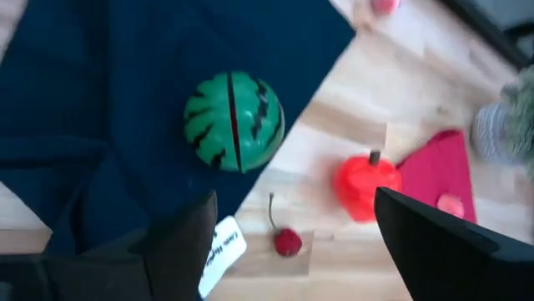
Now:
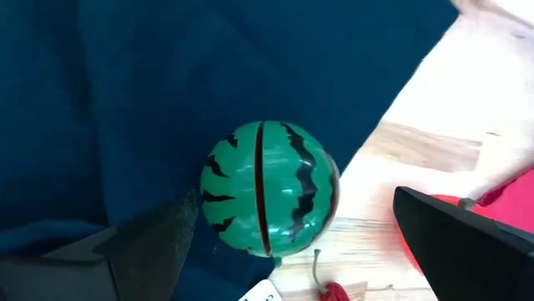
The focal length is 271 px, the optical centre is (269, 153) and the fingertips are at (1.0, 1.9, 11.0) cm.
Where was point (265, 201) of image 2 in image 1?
[236, 114]
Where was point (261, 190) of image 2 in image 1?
[233, 107]
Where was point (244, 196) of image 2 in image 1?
[220, 110]
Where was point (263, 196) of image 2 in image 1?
[235, 111]
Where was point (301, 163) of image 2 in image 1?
[260, 99]
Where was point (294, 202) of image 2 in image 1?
[252, 122]
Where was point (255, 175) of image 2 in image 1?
[229, 98]
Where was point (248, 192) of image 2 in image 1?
[223, 108]
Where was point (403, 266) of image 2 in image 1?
[340, 220]
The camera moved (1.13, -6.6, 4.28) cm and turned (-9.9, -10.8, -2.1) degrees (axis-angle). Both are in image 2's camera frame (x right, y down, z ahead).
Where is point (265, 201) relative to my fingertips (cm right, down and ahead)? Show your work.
Same point in image 1: (236, 114)
Lens distortion: small
Corrected for the turn = (236, 114) rotated by (9.9, 10.8, 2.1) degrees = (289, 64)
Shift in y = 64 − 201 = -137 px
Pixels from centre = 64 − 153 = -89 px
Depth = (focal length × move down − pixels from centre × move ahead) ÷ shift = (271 × (-6.6) − (-89) × 4.28) ÷ (-137) = (-1788.6 − (-380.92)) ÷ (-137) = -1407.68 ÷ (-137) = 10.3 cm
Right of the camera = (x − centre x) × depth ÷ focal length = (265 − 269) × 10.3 ÷ 271 = -0.2 cm
Down from the camera = (y − centre y) × depth ÷ focal length = (201 − 153) × 10.3 ÷ 271 = 1.8 cm
Offset = (right, down, depth) − fingertips = (-0.2, 1.8, 10.3) − (1.0, 1.9, 11.0) = (-1.2, -0.1, -0.7) cm
Between the fingers? yes
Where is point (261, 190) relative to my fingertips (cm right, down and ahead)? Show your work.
Same point in image 1: (233, 107)
Lens distortion: small
Corrected for the turn = (233, 107) rotated by (9.9, 10.8, 2.1) degrees = (287, 57)
Shift in y = 57 − 190 = -133 px
Pixels from centre = 57 − 153 = -96 px
Depth = (focal length × move down − pixels from centre × move ahead) ÷ shift = (271 × (-6.6) − (-96) × 4.28) ÷ (-133) = (-1788.6 − (-410.88)) ÷ (-133) = -1377.72 ÷ (-133) = 10.4 cm
Right of the camera = (x − centre x) × depth ÷ focal length = (261 − 269) × 10.4 ÷ 271 = -0.3 cm
Down from the camera = (y − centre y) × depth ÷ focal length = (190 − 153) × 10.4 ÷ 271 = 1.4 cm
Offset = (right, down, depth) − fingertips = (-0.3, 1.4, 10.4) − (1.0, 1.9, 11.0) = (-1.3, -0.5, -0.6) cm
Between the fingers? yes
